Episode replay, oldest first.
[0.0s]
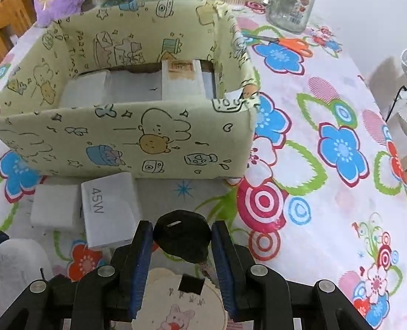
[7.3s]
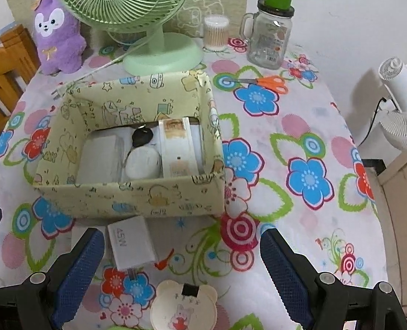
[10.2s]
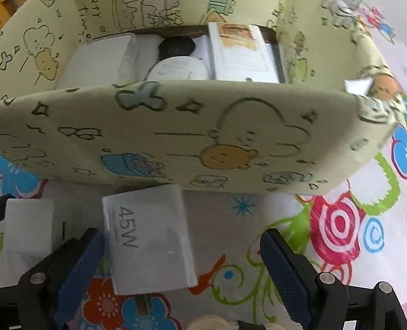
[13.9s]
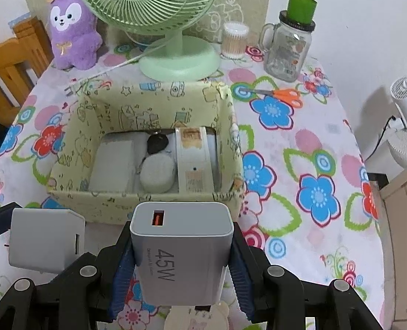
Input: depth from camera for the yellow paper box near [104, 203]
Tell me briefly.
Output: Estimated at 0.198 meters.
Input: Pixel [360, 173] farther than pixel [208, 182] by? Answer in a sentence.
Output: My estimate is 0.054 meters.
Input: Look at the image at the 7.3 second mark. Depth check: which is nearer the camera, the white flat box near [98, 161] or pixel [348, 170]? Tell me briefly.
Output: Looks like the white flat box near [98, 161].
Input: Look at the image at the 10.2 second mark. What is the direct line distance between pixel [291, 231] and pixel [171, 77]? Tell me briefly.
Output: Approximately 0.128 meters.
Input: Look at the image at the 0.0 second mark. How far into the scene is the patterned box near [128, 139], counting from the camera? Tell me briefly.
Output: Maybe 0.136 meters.
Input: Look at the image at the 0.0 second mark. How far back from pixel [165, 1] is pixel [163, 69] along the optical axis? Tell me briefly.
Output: Around 0.044 meters deeper.
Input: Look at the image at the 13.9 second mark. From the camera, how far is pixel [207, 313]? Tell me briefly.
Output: Approximately 0.218 meters.
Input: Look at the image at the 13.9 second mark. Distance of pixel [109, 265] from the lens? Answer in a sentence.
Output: The depth is 0.076 meters.
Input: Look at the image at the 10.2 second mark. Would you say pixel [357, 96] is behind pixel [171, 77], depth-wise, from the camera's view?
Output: no
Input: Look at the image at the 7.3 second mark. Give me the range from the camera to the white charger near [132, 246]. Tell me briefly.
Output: Depth: 0.230 meters.
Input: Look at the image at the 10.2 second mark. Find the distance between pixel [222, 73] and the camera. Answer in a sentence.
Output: It's roughly 0.142 meters from the lens.
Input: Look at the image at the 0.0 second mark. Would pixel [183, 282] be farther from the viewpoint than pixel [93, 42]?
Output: no
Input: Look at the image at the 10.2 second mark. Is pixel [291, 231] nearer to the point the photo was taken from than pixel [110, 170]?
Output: no
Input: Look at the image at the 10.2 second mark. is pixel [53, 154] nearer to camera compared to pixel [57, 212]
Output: yes
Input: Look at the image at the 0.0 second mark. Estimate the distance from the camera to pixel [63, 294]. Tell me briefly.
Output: Somewhere near 0.060 meters.
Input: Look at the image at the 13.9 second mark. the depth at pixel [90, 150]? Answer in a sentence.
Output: Its depth is about 0.274 meters.
